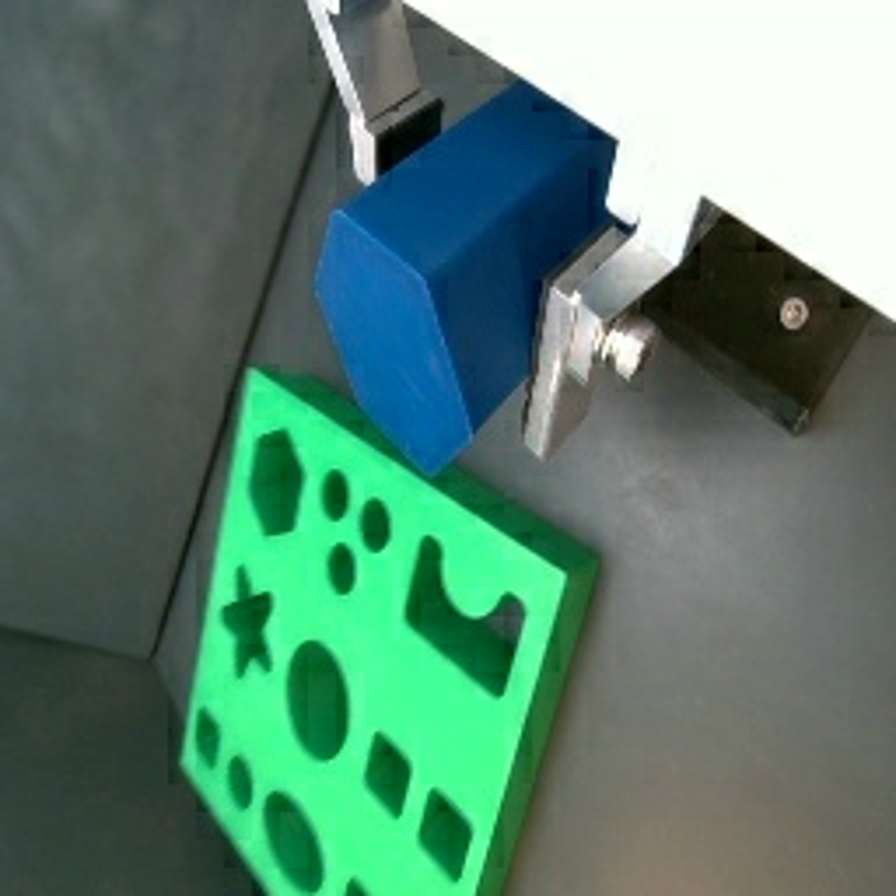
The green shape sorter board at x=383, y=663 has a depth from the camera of 292mm.
